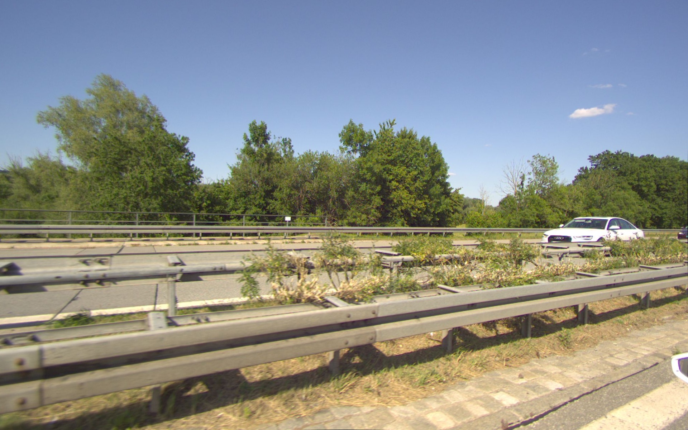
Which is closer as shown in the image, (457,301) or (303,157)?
(457,301)

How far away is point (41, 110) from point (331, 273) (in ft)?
125

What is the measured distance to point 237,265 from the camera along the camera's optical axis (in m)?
3.59

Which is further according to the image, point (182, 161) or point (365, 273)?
point (182, 161)

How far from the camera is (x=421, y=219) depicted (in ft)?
135

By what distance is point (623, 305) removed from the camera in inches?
230

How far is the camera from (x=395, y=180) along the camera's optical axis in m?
37.2

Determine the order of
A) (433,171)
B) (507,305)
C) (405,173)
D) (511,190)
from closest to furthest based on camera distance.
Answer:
(507,305) < (405,173) < (433,171) < (511,190)

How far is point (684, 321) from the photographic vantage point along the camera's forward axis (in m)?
5.43

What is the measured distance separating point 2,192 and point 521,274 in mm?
96686

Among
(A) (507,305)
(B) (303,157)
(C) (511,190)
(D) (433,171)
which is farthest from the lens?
(C) (511,190)

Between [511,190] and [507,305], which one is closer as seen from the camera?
[507,305]

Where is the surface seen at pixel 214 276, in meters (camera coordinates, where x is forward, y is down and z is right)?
(3.90, 0.63, -1.46)

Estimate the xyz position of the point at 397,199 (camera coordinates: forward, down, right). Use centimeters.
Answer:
(3749, -185, 540)

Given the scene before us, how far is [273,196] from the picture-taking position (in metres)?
32.5

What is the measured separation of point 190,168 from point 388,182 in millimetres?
18938

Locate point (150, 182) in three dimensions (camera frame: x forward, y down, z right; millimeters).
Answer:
(20414, -1964, -11338)

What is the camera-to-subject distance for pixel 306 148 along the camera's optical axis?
31850mm

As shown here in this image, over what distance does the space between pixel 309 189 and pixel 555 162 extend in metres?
53.0

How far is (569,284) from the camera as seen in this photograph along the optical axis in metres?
4.10

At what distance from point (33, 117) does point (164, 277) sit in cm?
3746

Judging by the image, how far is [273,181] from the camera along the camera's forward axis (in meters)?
32.1

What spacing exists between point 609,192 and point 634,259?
89.4 m
